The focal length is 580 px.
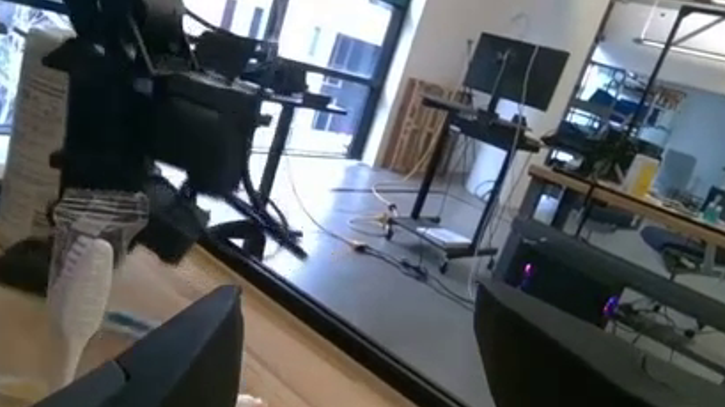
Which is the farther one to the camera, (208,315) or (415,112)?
(415,112)

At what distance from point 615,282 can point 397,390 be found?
2532 mm

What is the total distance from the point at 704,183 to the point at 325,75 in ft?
9.993

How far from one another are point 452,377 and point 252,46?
5.968 ft

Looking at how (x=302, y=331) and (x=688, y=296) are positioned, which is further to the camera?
(x=688, y=296)

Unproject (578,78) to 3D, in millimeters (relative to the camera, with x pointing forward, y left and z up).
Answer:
(5207, -1877, 1096)

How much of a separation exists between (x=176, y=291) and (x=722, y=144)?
4990 mm

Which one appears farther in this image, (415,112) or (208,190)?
(415,112)

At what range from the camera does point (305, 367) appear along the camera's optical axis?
51.0 cm

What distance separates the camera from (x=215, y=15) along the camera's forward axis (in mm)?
3832

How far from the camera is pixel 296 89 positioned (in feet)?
10.015

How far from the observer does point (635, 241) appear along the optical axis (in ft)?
10.962

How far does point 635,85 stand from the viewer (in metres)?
5.001

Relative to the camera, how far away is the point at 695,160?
4.616 meters

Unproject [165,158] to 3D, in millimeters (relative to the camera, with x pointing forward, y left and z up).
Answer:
(362, 128, 29)

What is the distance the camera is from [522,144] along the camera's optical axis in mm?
3452

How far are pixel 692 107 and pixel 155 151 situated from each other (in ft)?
17.176

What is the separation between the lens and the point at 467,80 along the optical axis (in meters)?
3.664

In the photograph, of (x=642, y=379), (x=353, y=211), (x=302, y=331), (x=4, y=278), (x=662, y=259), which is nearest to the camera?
(x=642, y=379)

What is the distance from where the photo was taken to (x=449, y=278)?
347.3 centimetres

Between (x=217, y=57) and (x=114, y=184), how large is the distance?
2.479 meters

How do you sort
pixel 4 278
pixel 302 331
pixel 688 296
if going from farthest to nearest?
pixel 688 296 → pixel 302 331 → pixel 4 278

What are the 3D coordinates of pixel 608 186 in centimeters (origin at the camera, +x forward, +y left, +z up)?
(284.2, -116.3, 8.0)
